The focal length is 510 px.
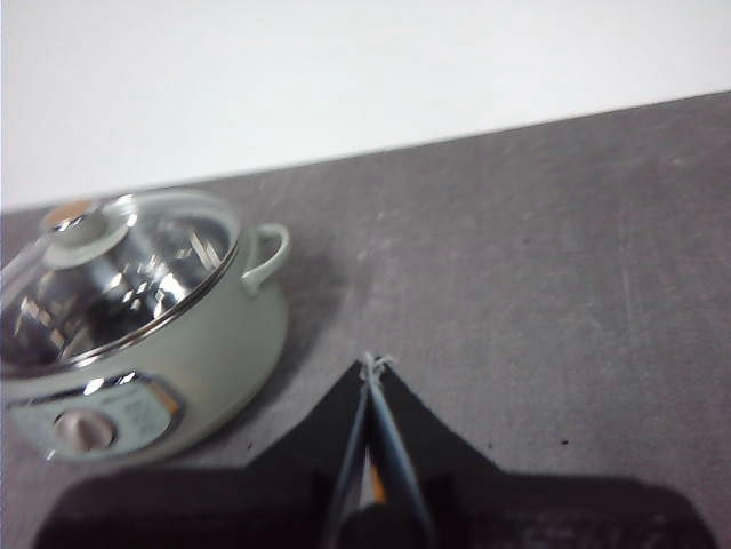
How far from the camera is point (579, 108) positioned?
2.455 feet

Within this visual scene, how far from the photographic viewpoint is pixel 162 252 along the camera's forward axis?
513mm

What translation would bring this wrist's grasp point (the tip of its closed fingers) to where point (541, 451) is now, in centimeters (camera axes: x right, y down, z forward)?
(12.0, 10.2, 23.8)

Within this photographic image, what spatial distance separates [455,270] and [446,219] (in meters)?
0.10

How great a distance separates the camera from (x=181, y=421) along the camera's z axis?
0.39 metres

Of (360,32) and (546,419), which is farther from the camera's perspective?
(360,32)

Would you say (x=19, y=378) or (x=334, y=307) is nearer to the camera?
(x=19, y=378)

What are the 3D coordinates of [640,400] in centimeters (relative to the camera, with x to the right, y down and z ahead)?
(19.7, 9.5, 38.5)

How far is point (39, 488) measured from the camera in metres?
0.44

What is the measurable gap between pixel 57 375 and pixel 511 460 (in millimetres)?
317

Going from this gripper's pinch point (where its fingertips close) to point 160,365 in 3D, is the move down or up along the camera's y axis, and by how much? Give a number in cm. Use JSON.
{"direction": "down", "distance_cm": 3.9}

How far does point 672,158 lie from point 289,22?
0.52 meters

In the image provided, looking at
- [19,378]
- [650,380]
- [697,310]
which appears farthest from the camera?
[697,310]

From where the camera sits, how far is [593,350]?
0.43m

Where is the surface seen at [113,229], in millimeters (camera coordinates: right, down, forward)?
(-208, -35, 413)

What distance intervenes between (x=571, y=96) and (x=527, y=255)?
1.099ft

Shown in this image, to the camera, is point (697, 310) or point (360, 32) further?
point (360, 32)

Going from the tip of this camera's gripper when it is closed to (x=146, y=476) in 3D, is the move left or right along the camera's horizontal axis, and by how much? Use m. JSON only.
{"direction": "left", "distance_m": 0.025}

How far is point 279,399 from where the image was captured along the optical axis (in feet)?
1.51

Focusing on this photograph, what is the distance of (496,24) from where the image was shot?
27.33 inches

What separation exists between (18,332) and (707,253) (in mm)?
622

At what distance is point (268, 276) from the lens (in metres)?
0.42

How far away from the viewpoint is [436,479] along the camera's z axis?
0.07m

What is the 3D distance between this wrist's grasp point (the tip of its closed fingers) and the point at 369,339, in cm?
36.2

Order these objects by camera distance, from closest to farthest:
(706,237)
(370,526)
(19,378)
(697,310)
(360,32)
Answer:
(370,526), (19,378), (697,310), (706,237), (360,32)

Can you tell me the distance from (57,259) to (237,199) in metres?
0.39

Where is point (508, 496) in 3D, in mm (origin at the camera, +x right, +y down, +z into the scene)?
(14, 24, 55)
